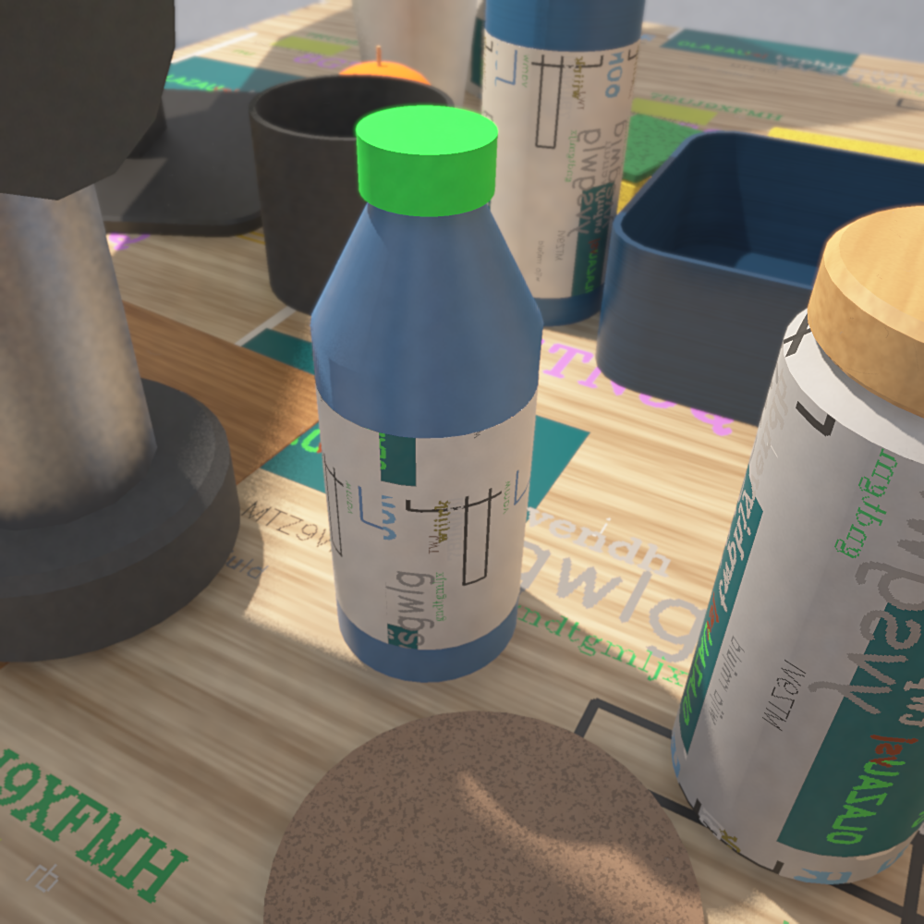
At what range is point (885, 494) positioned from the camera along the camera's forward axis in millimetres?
148

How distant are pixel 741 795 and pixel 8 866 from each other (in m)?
0.18

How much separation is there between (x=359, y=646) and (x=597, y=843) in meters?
0.09

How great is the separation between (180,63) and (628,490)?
59.6 cm

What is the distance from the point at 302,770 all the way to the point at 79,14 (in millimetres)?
188

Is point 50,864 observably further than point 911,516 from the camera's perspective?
Yes

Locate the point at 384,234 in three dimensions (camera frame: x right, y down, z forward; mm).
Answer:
(-17, -49, 195)

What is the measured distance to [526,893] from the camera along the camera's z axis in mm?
214

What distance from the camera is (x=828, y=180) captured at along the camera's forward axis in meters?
0.45

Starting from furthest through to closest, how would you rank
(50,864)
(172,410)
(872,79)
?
1. (872,79)
2. (172,410)
3. (50,864)

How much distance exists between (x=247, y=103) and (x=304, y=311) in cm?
28.2

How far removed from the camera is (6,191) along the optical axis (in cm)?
18.9

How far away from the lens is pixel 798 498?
6.45 inches

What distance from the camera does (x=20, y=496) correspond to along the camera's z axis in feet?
0.83

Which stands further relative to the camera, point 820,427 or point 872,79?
point 872,79

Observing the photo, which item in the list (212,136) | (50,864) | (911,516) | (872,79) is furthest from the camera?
(872,79)

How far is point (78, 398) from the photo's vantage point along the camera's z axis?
0.24m

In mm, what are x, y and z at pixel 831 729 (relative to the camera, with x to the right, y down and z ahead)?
(74, 54, 182)

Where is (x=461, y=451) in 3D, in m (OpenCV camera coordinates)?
(0.000, -0.002, 0.213)

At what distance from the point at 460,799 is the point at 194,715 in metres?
0.08

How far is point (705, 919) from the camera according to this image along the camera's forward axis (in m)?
0.21

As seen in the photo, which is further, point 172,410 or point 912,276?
point 172,410

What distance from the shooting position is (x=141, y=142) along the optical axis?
54.9cm
